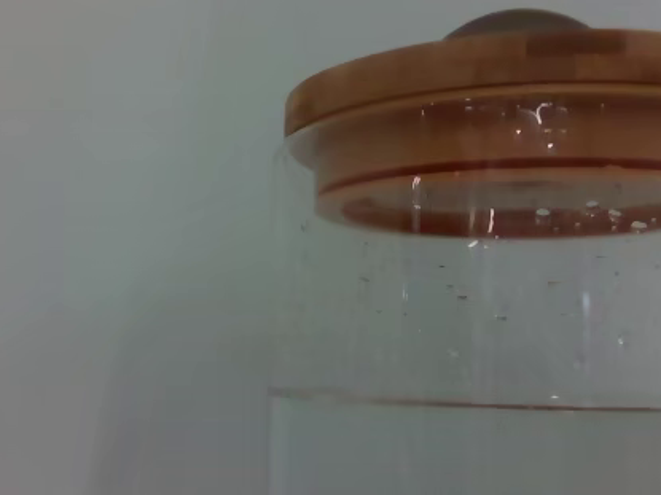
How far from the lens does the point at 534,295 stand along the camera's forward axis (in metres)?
0.246

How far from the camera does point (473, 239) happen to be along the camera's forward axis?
0.254 m

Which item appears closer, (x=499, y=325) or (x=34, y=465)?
(x=499, y=325)

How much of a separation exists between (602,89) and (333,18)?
0.533 feet

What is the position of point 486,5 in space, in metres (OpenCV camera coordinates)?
(0.060, -0.094, 0.385)

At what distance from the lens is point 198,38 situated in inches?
14.52

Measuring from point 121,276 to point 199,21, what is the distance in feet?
0.334

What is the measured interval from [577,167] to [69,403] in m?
0.203

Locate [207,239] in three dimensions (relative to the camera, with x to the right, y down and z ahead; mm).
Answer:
(-46, -3, 361)

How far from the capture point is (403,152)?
0.252 meters

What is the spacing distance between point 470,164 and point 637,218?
45 mm

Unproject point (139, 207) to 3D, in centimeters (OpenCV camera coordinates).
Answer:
(-7.1, -1.5, 35.9)

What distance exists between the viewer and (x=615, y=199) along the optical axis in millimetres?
248

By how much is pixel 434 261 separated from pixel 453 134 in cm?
3.4

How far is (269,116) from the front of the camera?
36.9cm

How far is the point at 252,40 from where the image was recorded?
0.371 meters

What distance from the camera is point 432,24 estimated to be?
380mm

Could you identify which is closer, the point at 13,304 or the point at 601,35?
the point at 601,35

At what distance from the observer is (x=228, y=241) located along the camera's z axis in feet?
1.187
